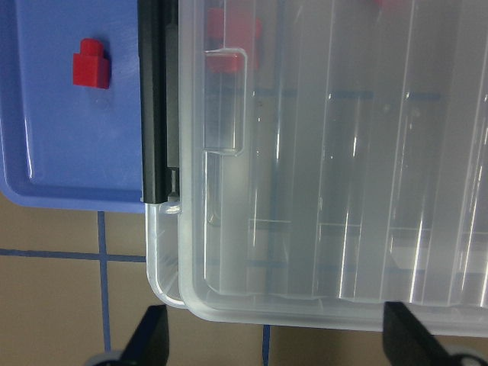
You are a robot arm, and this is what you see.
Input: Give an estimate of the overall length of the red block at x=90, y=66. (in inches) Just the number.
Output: 2.3
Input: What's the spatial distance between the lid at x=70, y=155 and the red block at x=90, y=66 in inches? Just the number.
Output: 5.0
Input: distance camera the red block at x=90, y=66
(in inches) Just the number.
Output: 16.7
